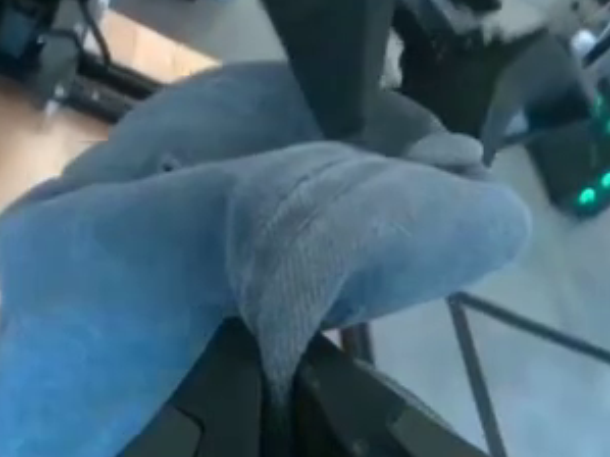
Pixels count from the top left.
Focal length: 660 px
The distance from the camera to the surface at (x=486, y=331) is 2.5m.
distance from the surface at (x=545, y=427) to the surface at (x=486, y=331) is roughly 0.4m
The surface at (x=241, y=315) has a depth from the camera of 0.1m.
